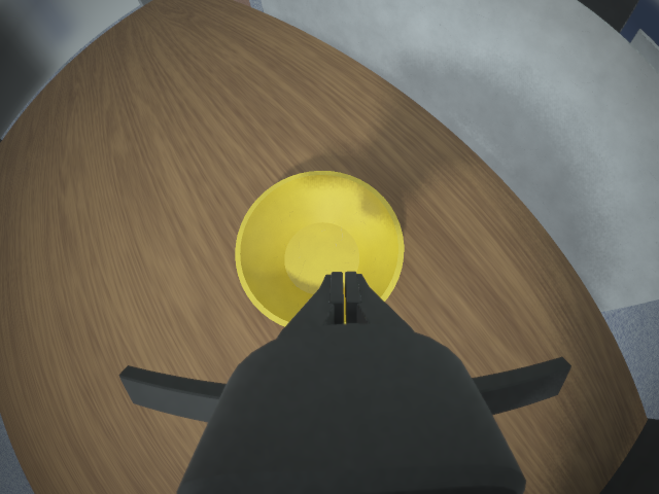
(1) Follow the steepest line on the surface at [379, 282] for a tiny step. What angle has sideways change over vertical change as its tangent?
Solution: roughly 35°
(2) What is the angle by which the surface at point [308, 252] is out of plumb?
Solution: roughly 90°
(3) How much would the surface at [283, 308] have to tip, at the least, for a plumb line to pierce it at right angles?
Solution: roughly 55°
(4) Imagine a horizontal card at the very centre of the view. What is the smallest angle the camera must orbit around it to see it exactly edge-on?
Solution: roughly 72°
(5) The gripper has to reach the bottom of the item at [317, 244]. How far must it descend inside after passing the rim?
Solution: roughly 3.7 centimetres
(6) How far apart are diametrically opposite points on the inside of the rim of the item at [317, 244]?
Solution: roughly 12.2 centimetres
